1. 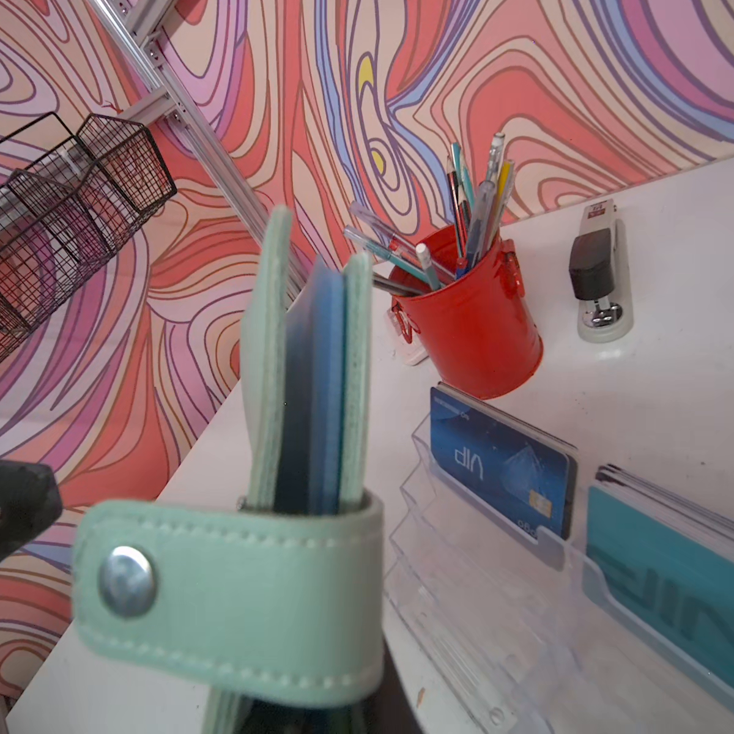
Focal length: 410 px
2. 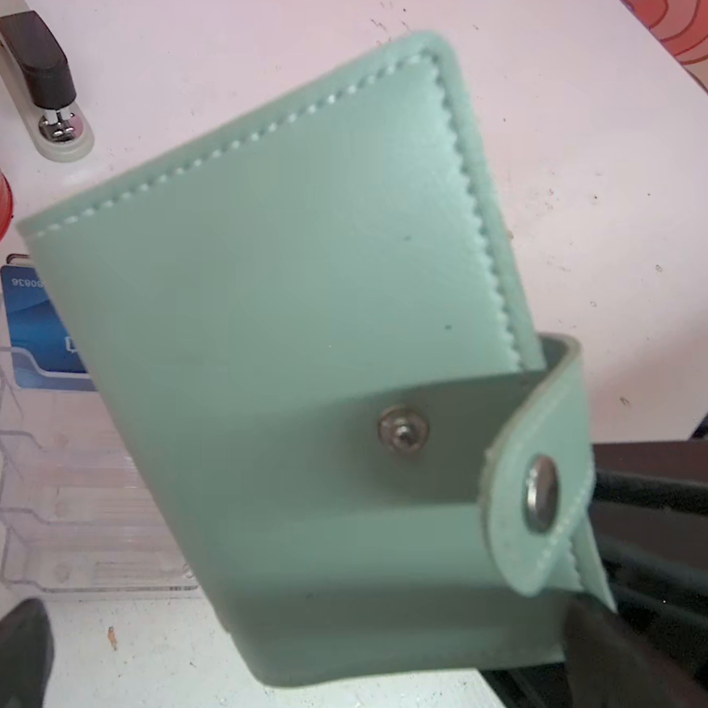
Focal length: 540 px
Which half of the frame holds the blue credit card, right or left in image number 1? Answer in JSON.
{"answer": "right"}
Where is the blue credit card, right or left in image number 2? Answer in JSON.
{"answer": "left"}
